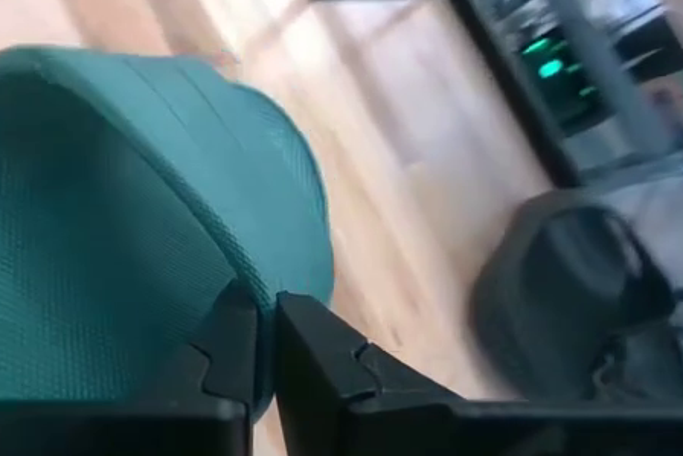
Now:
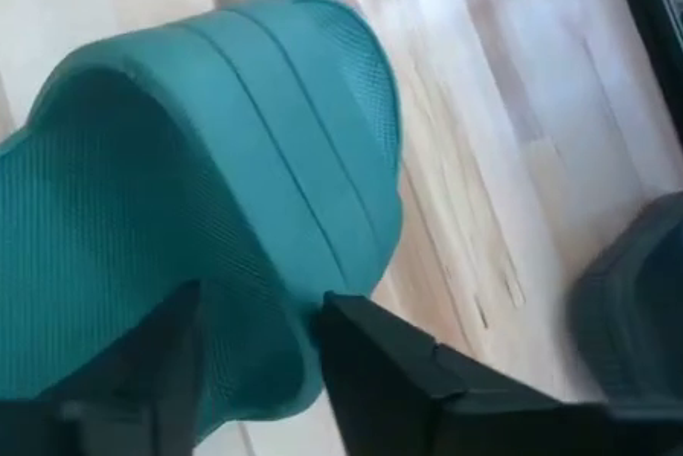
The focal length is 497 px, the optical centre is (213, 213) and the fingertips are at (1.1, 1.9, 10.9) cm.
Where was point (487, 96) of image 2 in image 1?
[366, 131]
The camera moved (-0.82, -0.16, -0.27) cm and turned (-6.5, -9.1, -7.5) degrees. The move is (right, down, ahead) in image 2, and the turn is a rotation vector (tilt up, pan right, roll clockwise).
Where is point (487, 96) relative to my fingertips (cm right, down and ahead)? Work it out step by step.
Same point in image 1: (366, 131)
Lens distortion: small, but the shift is too small to rely on once the turn is undone
Depth by eye ~ 27.5 cm
Right of the camera = (x - centre x) * depth / focal length = (487 - 213) * 27.5 / 497 = 15.2 cm
Down from the camera = (y - centre y) * depth / focal length = (96 - 213) * 27.5 / 497 = -6.5 cm
From the fingertips = (right, down, depth) - fingertips = (15.2, -6.5, 27.5) - (1.1, 1.9, 10.9) = (14.1, -8.4, 16.6) cm
Between the fingers? no
